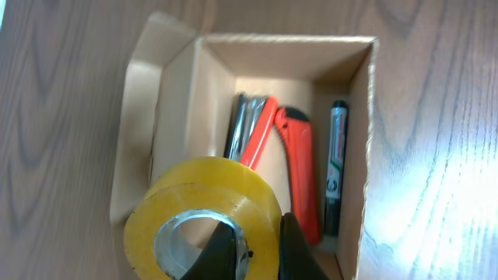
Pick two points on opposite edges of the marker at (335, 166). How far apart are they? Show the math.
Actual span ≈ 13.8 cm
Endpoints: (331, 235), (340, 100)
Apparent span = √((340 − 331)² + (235 − 100)²) = 135 px
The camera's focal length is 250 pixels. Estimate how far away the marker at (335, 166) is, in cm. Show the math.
Depth = focal length × actual span / apparent span = 250 × 13.8 / 135 = 25.6 cm
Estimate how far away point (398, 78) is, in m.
0.26
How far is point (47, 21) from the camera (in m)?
0.37
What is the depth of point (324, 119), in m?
0.27
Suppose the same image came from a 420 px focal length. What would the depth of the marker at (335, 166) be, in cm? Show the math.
Depth = focal length × actual span / apparent span = 420 × 13.8 / 135 = 42.9 cm
